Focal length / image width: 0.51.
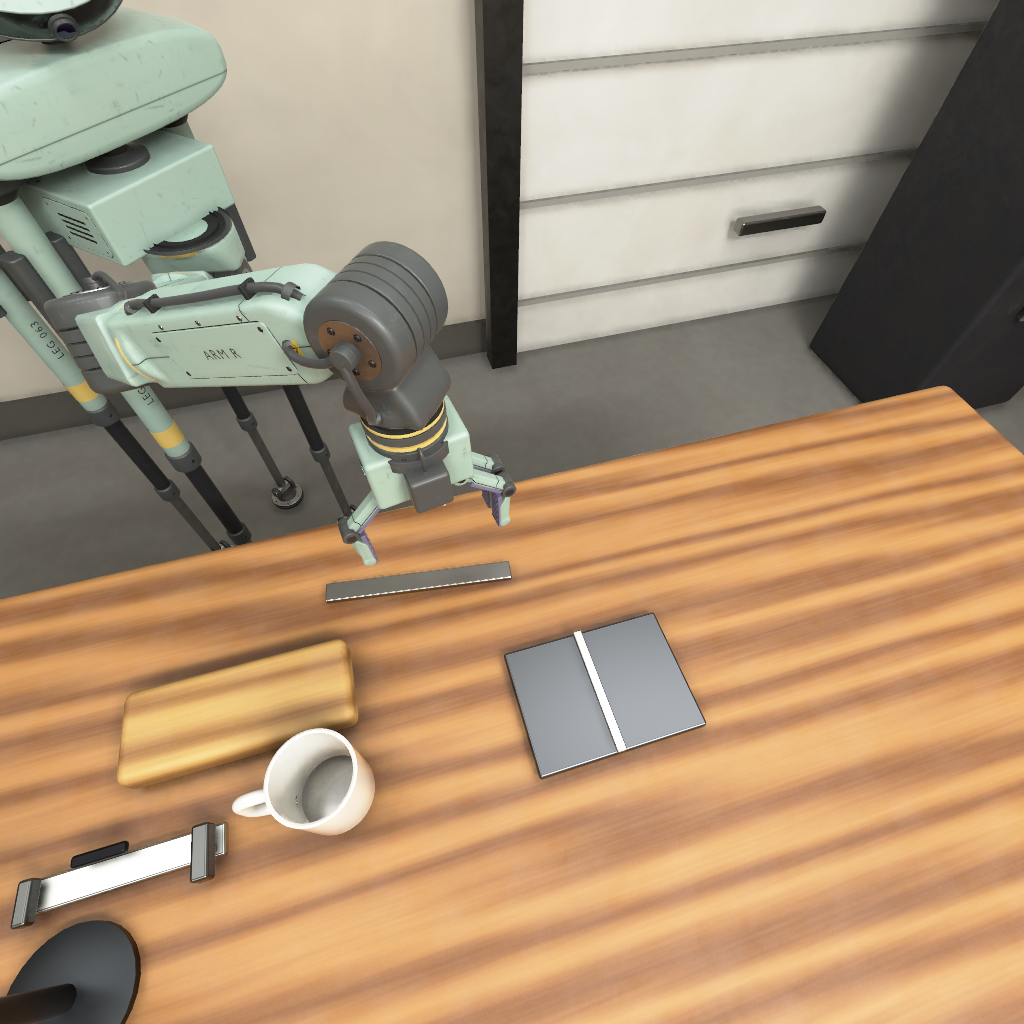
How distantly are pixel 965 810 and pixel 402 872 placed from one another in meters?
0.54

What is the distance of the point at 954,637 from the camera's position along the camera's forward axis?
0.62 metres

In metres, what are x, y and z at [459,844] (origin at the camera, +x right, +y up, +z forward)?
(-0.048, -0.307, 0.504)

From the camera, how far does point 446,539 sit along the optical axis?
694 millimetres

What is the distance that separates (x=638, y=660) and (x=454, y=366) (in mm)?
1767

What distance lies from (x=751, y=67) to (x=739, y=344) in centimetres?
92.1

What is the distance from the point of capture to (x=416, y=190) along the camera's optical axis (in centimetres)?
167.1

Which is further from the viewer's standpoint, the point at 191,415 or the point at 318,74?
the point at 191,415

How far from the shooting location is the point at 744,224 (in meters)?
1.94

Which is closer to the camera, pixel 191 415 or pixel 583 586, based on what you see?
pixel 583 586

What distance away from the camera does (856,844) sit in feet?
1.66

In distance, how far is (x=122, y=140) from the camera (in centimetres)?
67.1

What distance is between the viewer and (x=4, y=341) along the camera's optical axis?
1.68 m

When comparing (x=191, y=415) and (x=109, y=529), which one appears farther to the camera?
(x=191, y=415)

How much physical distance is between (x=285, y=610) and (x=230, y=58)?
144.6 centimetres

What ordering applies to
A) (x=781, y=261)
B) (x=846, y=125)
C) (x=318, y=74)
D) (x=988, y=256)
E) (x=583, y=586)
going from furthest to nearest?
(x=781, y=261), (x=846, y=125), (x=988, y=256), (x=318, y=74), (x=583, y=586)

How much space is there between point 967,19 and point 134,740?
2723 mm

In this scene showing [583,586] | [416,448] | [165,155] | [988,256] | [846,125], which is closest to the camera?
[416,448]

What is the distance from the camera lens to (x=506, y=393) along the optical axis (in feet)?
6.80

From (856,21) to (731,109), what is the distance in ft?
1.27

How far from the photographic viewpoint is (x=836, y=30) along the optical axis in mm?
1595

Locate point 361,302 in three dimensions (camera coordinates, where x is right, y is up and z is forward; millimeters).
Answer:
(-83, 115, 300)

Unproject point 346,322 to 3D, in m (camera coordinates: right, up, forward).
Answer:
(-0.093, 0.107, 0.307)
